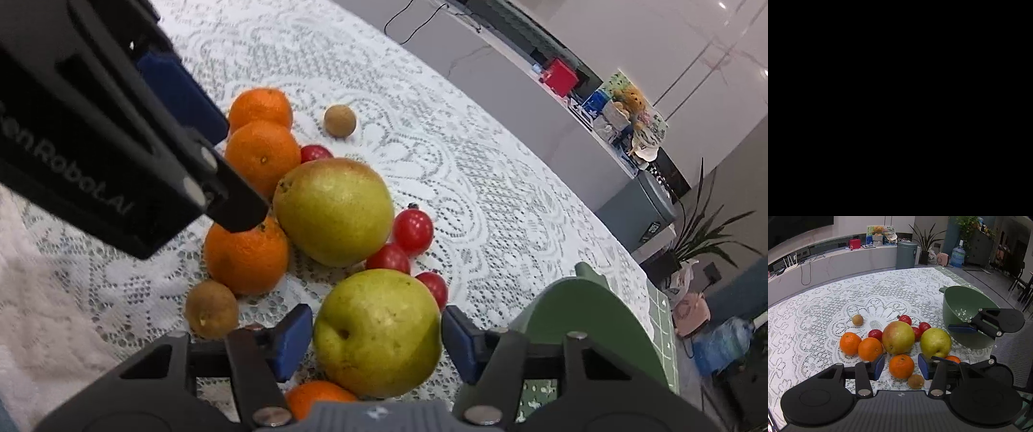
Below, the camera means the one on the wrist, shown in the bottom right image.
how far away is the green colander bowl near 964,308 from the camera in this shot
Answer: About 0.358 m.
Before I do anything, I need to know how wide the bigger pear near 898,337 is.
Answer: About 0.062 m.
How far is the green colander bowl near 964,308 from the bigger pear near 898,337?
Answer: About 0.268 m.
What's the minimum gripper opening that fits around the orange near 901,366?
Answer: About 0.044 m.
